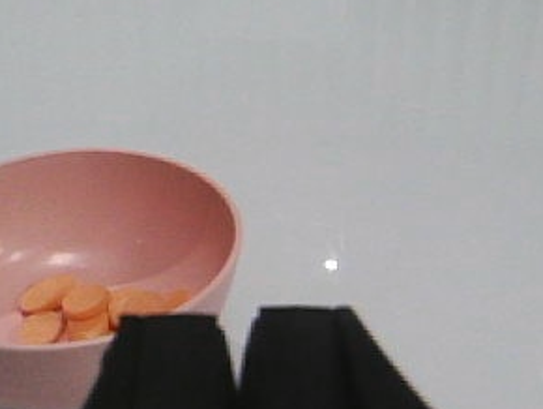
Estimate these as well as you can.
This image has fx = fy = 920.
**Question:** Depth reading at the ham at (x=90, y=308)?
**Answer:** 373 millimetres

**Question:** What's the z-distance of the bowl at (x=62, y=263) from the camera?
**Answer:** 418 millimetres

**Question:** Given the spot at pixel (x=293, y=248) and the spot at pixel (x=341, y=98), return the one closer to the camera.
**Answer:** the spot at pixel (x=293, y=248)

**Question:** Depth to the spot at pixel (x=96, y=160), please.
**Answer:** 416 millimetres

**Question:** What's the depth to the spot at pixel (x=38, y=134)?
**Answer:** 548 millimetres

